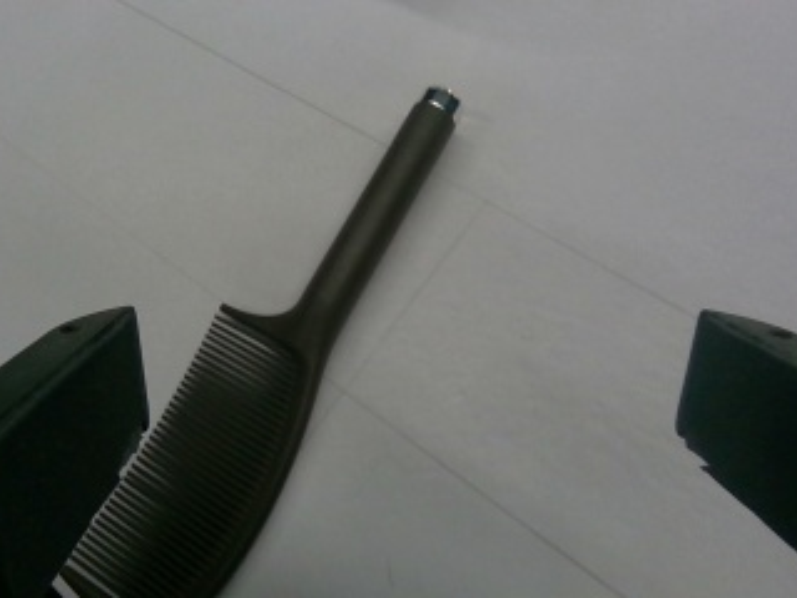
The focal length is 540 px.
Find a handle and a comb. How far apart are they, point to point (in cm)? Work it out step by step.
Handle: at (322, 307), depth ~ 19.2 cm
Comb: at (175, 526), depth ~ 18.0 cm
Gap across the image ~ 8.8 cm
Depth gap = 19.2 - 18.0 = 1.2 cm
Distance = sqrt(gap across the image**2 + depth gap**2) = sqrt(8.8**2 + 1.2**2) = 8.9 cm
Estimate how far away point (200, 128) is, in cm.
24.0
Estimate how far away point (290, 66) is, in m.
0.248
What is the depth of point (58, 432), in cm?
6.7
